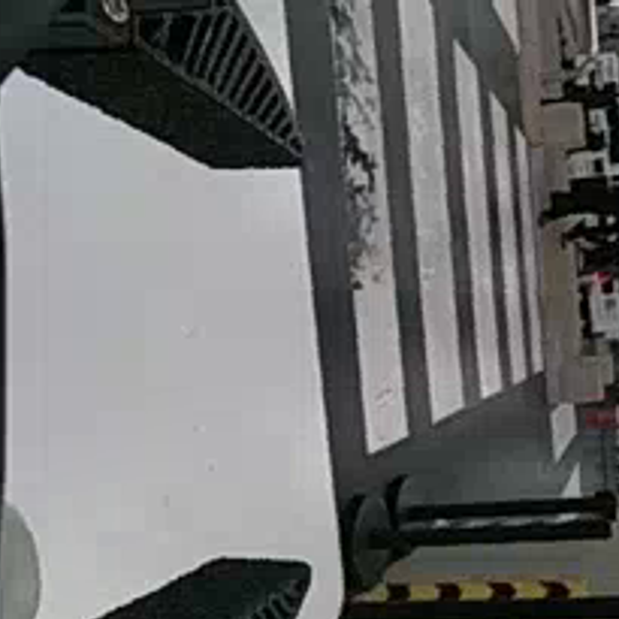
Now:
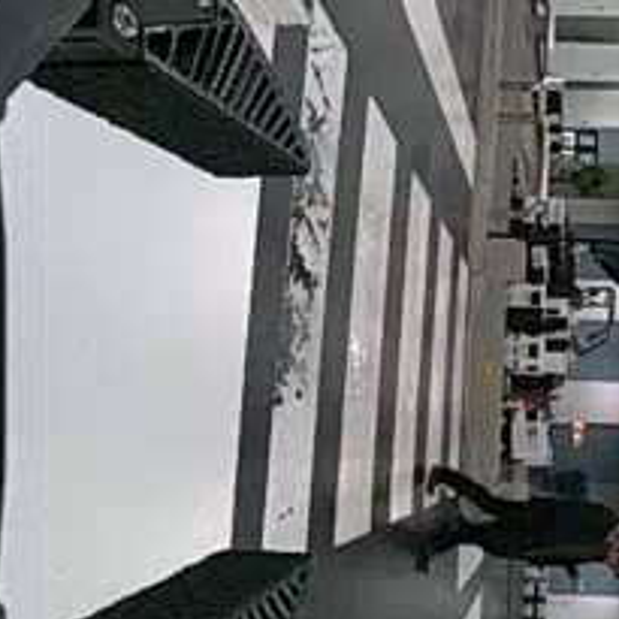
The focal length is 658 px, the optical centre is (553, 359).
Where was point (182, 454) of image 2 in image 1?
[253, 264]
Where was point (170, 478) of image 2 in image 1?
[246, 287]
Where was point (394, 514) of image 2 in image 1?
[485, 391]
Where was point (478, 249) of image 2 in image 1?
[533, 118]
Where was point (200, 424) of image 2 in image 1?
[267, 235]
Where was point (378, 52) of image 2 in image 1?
out of view
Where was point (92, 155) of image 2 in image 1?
out of view
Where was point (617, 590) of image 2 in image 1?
out of view
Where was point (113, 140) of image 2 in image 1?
out of view
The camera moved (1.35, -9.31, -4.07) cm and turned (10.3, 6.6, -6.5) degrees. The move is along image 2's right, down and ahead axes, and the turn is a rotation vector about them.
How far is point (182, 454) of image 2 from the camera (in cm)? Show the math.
In image 1: (253, 264)
Lens distortion: small
Corrected for the turn = (253, 264) rotated by (-10.3, -6.6, 6.5) degrees = (168, 341)
Shift in y = 341 − 454 = -113 px
Pixels from centre = 341 − 359 = -18 px
Depth = (focal length × move down − pixels from centre × move ahead) ÷ shift = (658 × (-9.31) − (-18) × (-4.07)) ÷ (-113) = (-6125.98 − 73.26) ÷ (-113) = -6199.24 ÷ (-113) = 54.9 cm
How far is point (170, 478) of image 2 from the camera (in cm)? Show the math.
In image 1: (246, 287)
Lens distortion: small
Corrected for the turn = (246, 287) rotated by (-10.3, -6.6, 6.5) degrees = (155, 364)
Shift in y = 364 − 478 = -114 px
Pixels from centre = 364 − 359 = 5 px
Depth = (focal length × move down − pixels from centre × move ahead) ÷ shift = (658 × (-9.31) − 5 × (-4.07)) ÷ (-114) = (-6125.98 − (-20.35)) ÷ (-114) = -6105.63 ÷ (-114) = 53.6 cm
